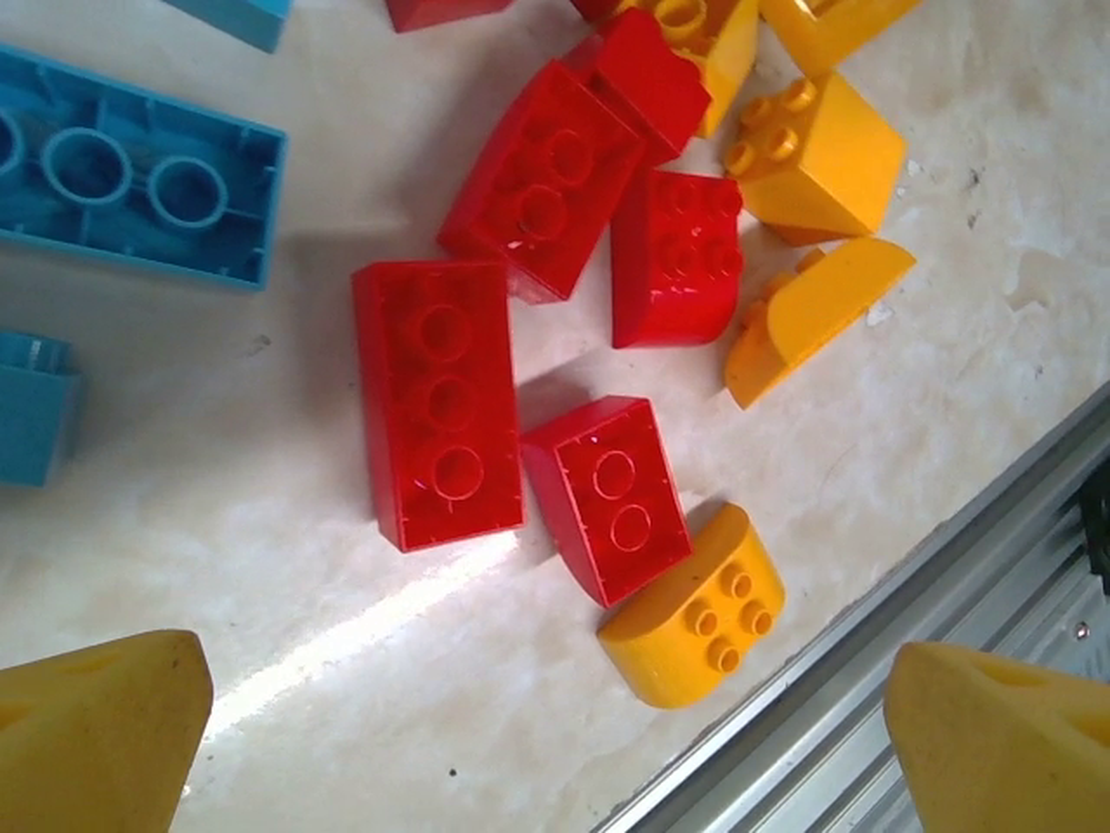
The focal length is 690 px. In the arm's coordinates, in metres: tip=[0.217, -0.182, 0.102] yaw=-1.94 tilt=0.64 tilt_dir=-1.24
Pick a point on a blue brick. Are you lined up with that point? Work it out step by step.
Blue brick: at (117, 172)
Spot straight below the gripper: (371, 539)
Gap right in the picture ≈ -0.053 m
Gap up in the picture ≈ 0.078 m
Picture right, in the arm's axes = (cos(yaw), sin(yaw)) = (cos(-1.94), sin(-1.94)) = (-0.361, -0.933)
Picture up, in the arm's axes = (-sin(yaw), cos(yaw)) = (0.933, -0.361)
Move = gap right × picture right + gap up × picture up = -0.053 × (-0.361, -0.933) + 0.078 × (0.933, -0.361) = (0.092, 0.021) m
Goal = tip + move = (0.217, -0.182) + (0.092, 0.021) = (0.309, -0.161) m
Length of the move = √(0.092² + 0.021²) = 0.094 m
Lined up (within 0.02 m)? 0.094 ≥ 0.02, so no
